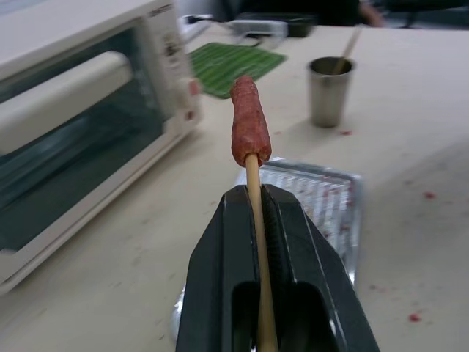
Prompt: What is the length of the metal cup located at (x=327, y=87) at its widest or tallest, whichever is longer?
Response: 9.5 cm

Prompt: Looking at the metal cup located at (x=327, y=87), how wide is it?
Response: 5.1 cm

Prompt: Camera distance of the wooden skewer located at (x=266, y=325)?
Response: 6.6 cm

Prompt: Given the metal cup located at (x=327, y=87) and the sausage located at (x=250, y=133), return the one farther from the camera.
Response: The metal cup

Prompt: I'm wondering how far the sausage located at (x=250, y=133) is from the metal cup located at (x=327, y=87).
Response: 28.6 cm

